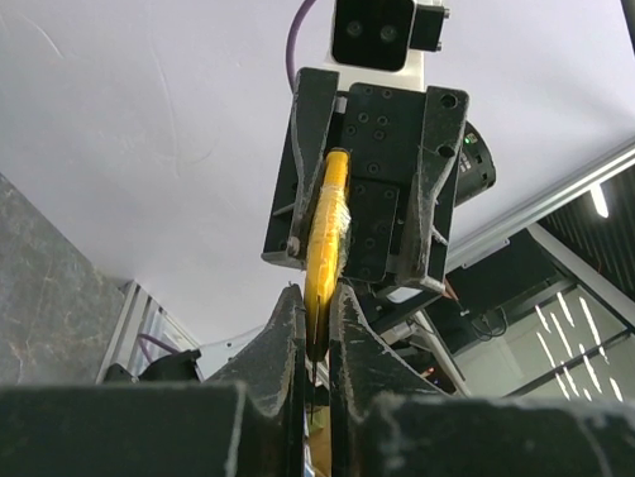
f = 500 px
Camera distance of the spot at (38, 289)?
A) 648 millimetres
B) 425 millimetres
A

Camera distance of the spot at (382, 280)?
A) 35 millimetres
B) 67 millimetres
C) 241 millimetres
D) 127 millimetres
C

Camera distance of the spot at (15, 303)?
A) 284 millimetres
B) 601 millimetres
B

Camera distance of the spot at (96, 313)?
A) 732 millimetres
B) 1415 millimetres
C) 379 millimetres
A

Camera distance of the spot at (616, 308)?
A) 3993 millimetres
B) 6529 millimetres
A

